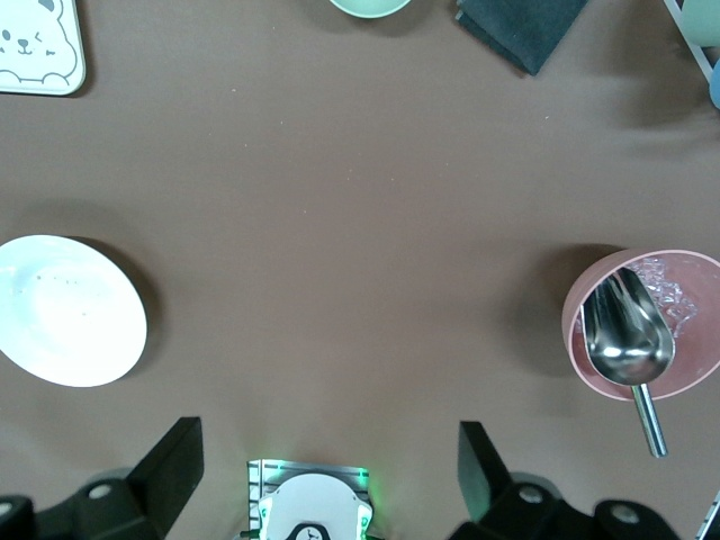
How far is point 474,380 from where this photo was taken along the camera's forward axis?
64.8 centimetres

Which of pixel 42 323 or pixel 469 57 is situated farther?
pixel 42 323

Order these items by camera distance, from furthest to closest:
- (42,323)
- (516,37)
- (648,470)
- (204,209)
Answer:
(648,470) → (42,323) → (204,209) → (516,37)

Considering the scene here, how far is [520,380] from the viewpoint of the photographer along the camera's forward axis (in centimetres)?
64.7

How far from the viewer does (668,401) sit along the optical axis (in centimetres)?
65.3

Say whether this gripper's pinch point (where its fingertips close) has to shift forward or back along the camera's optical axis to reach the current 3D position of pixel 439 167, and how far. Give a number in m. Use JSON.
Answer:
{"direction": "forward", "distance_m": 0.379}

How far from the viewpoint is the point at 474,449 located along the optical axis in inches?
5.00

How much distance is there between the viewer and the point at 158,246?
58.7 cm

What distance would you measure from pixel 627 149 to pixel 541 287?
20.1 cm

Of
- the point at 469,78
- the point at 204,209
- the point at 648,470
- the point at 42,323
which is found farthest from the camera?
the point at 648,470

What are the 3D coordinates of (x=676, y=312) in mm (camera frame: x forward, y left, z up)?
(559, -406, -52)

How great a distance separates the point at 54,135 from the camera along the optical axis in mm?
538

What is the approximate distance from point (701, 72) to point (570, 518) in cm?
59.7

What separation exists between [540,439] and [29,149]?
0.829m

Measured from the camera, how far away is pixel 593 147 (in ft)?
1.738

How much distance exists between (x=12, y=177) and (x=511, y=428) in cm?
78.5

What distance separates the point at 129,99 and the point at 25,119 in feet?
0.450

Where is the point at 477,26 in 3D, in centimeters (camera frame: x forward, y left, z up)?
(47.7, -12.7, 27.1)

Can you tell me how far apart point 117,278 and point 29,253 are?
0.120 metres

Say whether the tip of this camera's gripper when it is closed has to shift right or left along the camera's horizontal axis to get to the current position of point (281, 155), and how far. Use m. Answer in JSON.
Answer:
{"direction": "left", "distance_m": 0.090}

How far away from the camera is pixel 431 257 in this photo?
58.3 centimetres

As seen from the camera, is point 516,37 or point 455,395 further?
point 455,395

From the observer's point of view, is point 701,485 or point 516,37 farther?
point 701,485

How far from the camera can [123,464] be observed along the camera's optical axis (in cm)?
71.9

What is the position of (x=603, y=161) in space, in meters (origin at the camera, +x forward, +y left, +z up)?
(0.535, -0.298, 0.137)

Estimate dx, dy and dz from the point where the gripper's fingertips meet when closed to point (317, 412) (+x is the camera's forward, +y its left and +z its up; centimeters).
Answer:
(51.0, 5.9, -15.8)

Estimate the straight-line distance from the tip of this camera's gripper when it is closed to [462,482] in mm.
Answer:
50
